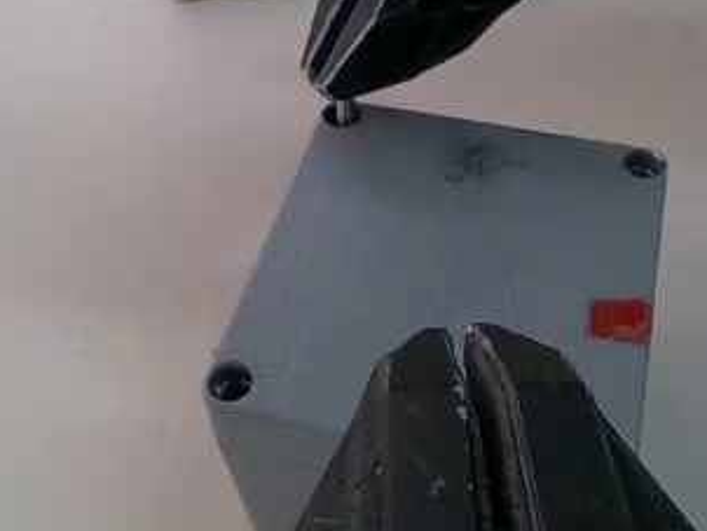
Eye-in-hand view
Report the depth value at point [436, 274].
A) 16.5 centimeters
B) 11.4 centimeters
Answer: A) 16.5 centimeters
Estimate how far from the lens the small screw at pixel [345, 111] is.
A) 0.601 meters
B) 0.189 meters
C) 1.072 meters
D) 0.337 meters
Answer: B) 0.189 meters
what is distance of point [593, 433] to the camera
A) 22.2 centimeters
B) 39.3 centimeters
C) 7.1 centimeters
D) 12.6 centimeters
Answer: C) 7.1 centimeters
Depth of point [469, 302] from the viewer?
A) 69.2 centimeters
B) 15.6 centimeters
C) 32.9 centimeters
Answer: B) 15.6 centimeters
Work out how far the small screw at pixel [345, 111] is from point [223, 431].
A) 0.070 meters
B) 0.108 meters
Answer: A) 0.070 meters
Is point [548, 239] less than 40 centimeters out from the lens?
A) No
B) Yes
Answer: B) Yes
